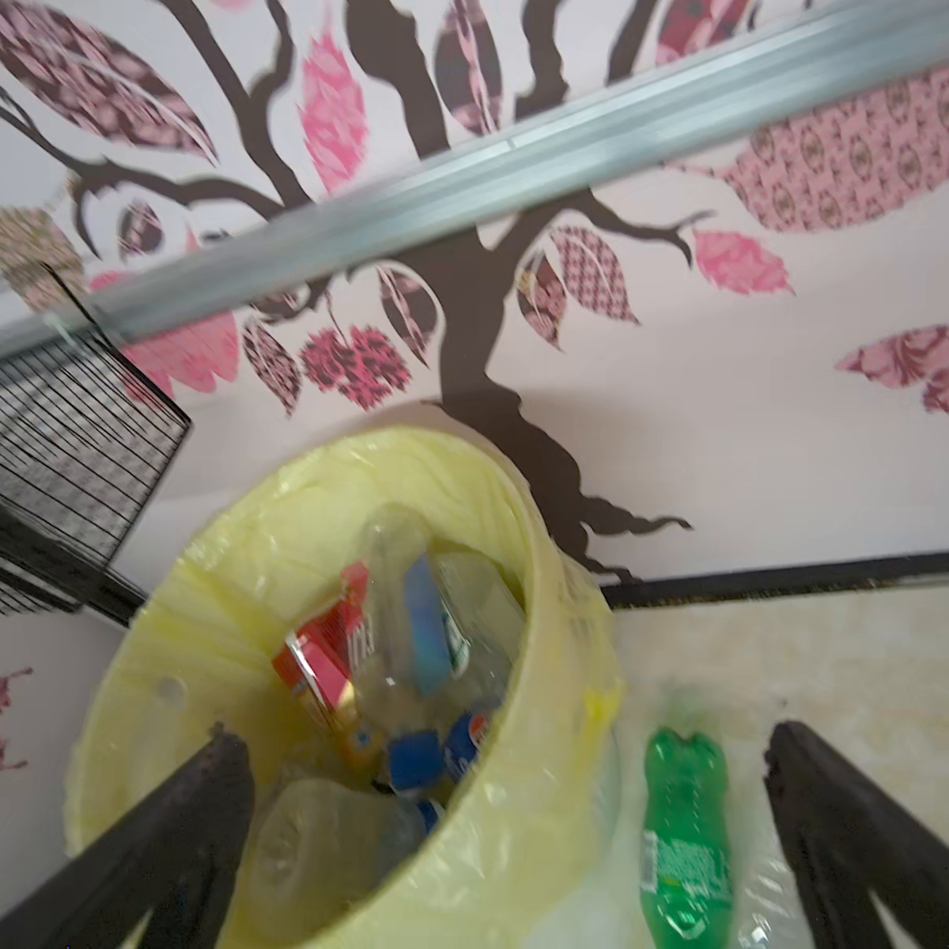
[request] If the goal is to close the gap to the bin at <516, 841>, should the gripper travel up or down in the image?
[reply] Down
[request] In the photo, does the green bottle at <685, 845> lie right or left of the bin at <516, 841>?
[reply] Right
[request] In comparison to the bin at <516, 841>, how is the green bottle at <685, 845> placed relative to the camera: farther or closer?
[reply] Farther
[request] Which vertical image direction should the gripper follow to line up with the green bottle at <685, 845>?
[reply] Down
